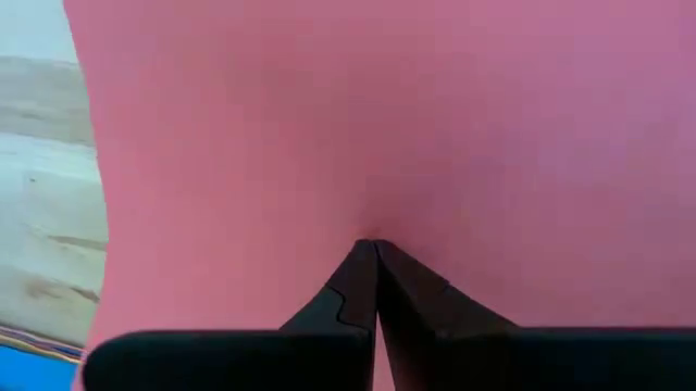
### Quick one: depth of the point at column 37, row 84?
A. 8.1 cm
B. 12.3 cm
B

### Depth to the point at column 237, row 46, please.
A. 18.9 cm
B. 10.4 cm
B

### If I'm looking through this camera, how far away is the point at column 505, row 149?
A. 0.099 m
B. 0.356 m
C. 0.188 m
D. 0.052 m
A

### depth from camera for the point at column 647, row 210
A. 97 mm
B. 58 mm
A

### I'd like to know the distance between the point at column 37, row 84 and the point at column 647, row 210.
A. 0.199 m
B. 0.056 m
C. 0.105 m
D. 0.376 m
A

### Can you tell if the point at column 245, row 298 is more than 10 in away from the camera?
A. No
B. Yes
A

